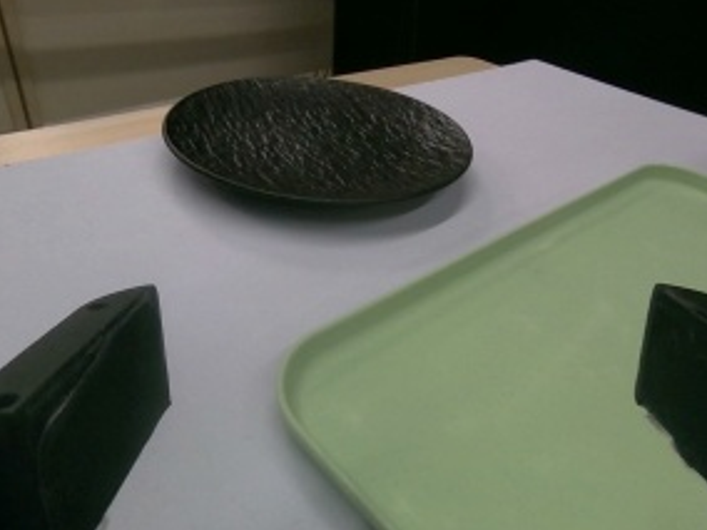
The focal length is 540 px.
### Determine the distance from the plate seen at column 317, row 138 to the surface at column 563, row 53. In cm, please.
103.6

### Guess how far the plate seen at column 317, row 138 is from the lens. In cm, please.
39.6

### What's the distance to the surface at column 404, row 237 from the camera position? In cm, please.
31.7

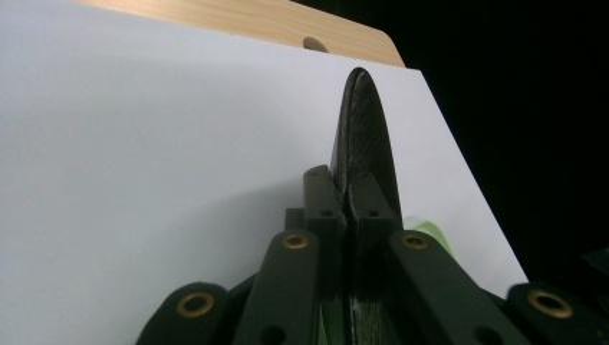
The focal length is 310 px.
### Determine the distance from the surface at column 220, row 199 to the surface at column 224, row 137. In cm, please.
5.3

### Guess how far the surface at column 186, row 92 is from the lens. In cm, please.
24.5

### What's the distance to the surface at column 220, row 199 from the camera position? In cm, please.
22.8

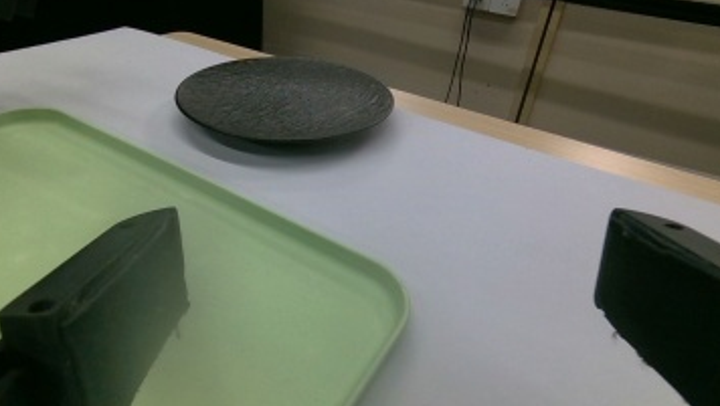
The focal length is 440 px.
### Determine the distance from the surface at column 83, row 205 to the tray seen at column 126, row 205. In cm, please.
2.7

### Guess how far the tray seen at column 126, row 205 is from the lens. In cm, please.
29.0

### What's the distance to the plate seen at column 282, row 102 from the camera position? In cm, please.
44.3

